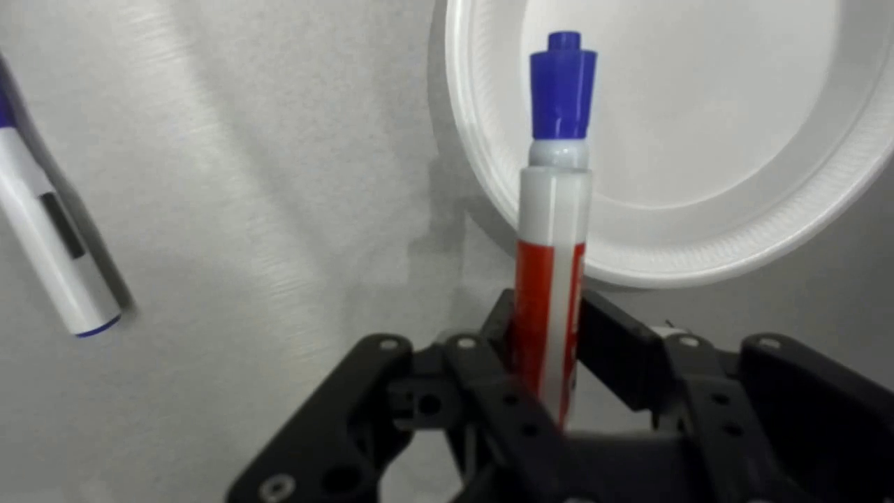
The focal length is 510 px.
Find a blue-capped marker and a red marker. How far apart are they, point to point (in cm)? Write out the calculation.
Blue-capped marker: pixel (562, 98), depth ≈ 12.7 cm
Red marker: pixel (537, 308), depth ≈ 13.9 cm
Offset in the image plane ≈ 5.3 cm
Depth offset = 13.9 − 12.7 = 1.2 cm
Distance = √(offset in the image plane² + depth offset²) = √(5.3² + 1.2²) = 5.4 cm
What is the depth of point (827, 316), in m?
0.31
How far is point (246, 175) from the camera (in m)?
0.24
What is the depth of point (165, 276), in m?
0.25
